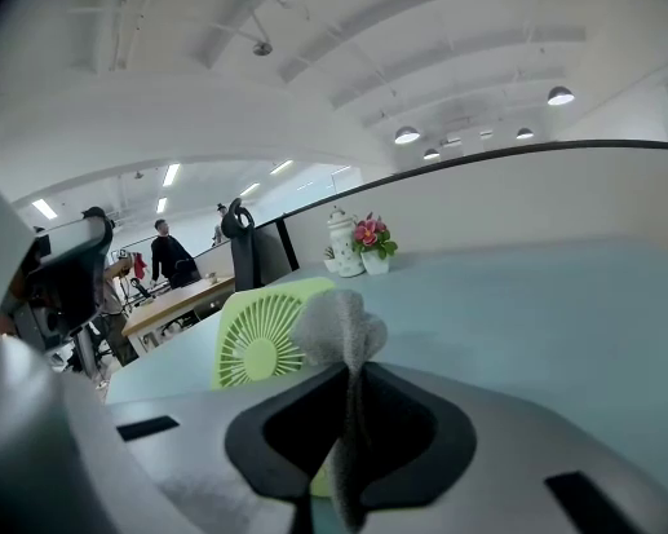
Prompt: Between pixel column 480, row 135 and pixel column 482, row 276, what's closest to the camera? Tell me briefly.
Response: The nearer one is pixel column 482, row 276.

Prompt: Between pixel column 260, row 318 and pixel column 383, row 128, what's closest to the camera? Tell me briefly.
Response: The nearer one is pixel column 260, row 318.

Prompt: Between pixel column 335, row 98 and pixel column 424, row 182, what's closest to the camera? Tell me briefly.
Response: The nearer one is pixel column 424, row 182.

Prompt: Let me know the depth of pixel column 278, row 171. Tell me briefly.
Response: Its depth is about 517 cm.

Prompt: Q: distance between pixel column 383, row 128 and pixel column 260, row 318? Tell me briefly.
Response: Roughly 619 cm.

